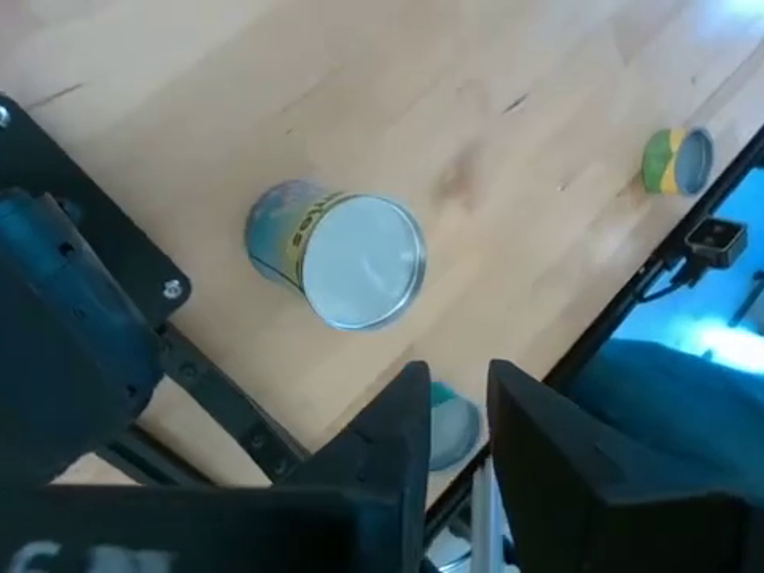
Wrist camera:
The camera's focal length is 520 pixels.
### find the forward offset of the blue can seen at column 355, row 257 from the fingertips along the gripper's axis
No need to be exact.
About 0.14 m

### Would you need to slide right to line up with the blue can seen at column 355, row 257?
Nope

